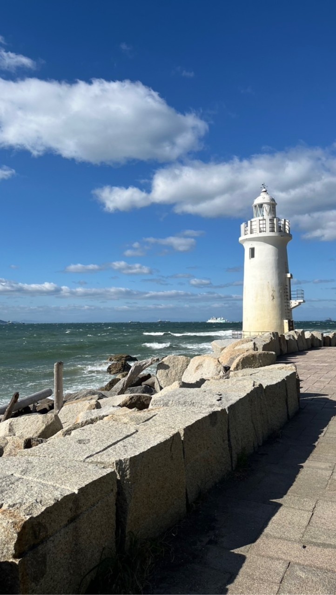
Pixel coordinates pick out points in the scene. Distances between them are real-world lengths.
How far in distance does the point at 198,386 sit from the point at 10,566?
4705mm

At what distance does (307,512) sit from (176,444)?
105 centimetres

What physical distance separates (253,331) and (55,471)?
1851 cm

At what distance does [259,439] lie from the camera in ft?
15.0

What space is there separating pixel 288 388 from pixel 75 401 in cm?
583

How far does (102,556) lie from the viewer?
2.30 m

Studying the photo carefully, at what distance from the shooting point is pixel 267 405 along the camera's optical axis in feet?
16.4

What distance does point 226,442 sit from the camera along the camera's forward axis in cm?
382

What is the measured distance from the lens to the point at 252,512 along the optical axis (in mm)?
3145

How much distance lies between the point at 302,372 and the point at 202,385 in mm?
4638

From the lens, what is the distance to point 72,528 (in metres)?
2.10

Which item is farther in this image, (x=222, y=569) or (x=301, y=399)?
(x=301, y=399)

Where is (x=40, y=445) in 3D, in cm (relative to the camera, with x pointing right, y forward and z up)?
(-84, 291, -97)

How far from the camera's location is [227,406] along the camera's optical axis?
153 inches

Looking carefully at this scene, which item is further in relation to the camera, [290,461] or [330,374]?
[330,374]

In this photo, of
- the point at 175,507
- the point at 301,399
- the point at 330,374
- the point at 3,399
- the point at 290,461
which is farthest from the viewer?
the point at 3,399

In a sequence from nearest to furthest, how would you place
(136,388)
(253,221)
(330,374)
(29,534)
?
(29,534) < (330,374) < (136,388) < (253,221)

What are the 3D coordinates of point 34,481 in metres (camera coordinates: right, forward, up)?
(-0.67, 2.22, -0.92)

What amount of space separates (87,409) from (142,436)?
4.67 metres

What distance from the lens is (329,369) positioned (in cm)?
986

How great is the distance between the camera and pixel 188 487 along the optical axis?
3.18 m

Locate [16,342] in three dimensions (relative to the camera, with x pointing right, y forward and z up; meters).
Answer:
(-15.57, 45.44, -4.66)

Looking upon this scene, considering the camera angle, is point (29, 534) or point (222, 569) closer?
point (29, 534)
